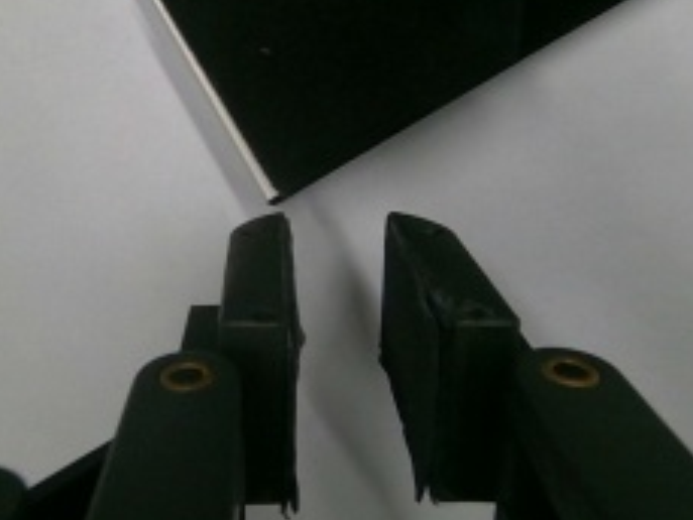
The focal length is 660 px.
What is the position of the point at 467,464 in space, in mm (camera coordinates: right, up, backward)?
(13, -23, -77)

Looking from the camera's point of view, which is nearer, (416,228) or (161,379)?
(161,379)

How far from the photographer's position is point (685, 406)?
124 millimetres

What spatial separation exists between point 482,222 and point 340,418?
0.146 ft

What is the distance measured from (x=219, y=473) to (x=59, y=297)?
81mm

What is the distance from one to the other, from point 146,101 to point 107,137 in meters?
0.011

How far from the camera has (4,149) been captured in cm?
12.4

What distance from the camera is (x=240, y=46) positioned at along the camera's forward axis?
12.3cm

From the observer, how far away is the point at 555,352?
2.95 inches

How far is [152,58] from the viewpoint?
0.125 m

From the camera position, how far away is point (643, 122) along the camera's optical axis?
0.125m

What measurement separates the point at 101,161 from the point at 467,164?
7.0 centimetres

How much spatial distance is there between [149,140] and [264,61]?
2.7cm

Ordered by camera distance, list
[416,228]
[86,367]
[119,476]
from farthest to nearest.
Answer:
[86,367]
[416,228]
[119,476]

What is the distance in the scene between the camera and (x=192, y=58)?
125mm

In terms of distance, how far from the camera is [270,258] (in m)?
0.086

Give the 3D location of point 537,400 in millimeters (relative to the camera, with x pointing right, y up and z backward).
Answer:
(18, -14, -67)

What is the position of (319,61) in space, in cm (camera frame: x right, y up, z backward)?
(-0.5, 3.8, -12.3)

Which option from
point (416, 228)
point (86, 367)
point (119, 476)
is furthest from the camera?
point (86, 367)

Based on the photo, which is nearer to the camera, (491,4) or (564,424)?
(564,424)

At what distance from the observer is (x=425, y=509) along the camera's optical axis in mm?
123

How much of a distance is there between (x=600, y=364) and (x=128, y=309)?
0.084 meters
